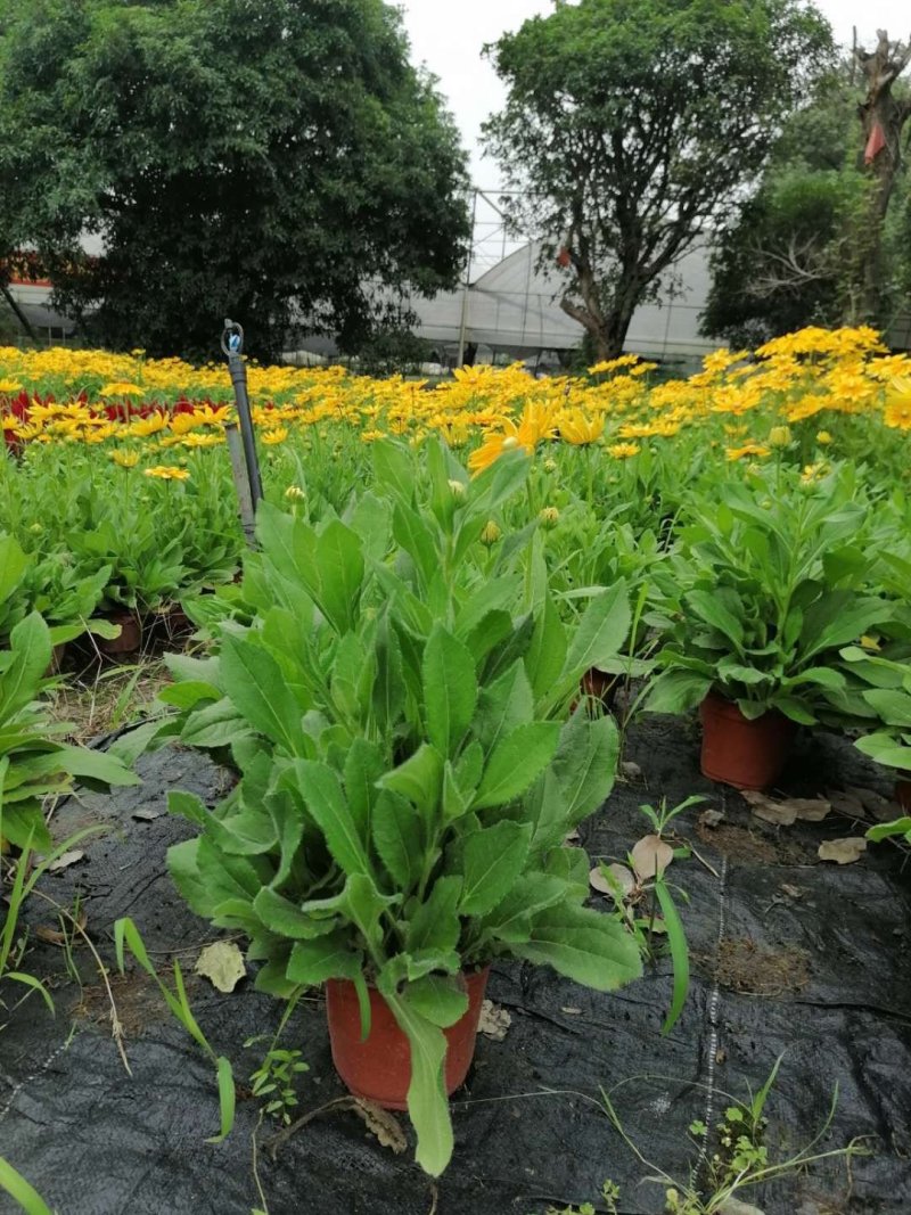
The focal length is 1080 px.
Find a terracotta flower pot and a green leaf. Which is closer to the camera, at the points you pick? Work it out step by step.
Terracotta flower pot: at (392, 1045), depth: about 94.0 cm
Green leaf: at (426, 1085), depth: about 82.9 cm
Compare the depths: 82.9 < 94.0
Closer: green leaf
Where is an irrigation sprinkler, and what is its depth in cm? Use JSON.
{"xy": [246, 432], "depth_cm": 170.1}
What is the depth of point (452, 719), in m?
0.86
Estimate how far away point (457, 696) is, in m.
0.84
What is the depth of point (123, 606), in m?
2.18
